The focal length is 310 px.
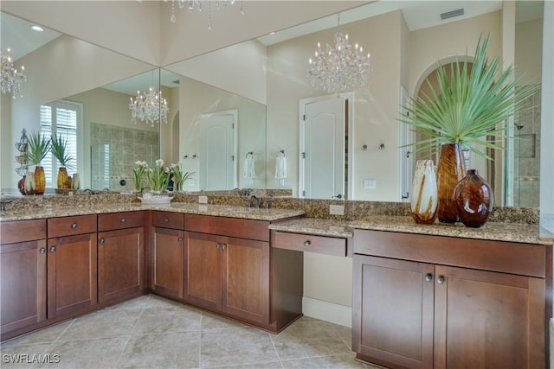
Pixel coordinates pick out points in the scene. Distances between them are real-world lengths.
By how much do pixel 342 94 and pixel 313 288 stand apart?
5.29 feet

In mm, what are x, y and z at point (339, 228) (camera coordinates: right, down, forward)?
(422, 297, 2066)

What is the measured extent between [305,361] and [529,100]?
6.80 feet

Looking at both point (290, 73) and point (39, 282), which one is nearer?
point (39, 282)

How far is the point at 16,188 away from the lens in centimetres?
254

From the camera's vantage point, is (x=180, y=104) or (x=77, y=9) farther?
(x=180, y=104)

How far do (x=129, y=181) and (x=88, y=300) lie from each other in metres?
1.34

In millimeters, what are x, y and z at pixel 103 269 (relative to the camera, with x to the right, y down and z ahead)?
(-1483, 725, 2627)

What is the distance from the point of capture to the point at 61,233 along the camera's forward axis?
235cm

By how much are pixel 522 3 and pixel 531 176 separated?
1034mm

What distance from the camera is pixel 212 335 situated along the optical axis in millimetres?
2250

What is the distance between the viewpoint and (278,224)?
86.8 inches

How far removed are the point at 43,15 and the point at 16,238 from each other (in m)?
1.98

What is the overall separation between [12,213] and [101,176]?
91cm

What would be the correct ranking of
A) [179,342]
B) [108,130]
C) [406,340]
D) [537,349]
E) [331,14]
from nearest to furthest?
[537,349], [406,340], [179,342], [331,14], [108,130]

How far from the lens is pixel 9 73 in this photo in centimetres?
250

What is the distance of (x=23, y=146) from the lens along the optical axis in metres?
2.58

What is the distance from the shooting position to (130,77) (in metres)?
3.42

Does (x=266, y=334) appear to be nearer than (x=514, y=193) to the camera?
No

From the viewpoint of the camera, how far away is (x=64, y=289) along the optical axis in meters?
2.37

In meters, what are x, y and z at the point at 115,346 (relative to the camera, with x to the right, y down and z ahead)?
(-1.10, 1.10, 2.10)

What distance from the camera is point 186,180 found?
356cm

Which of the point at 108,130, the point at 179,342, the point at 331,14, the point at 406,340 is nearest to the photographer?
the point at 406,340
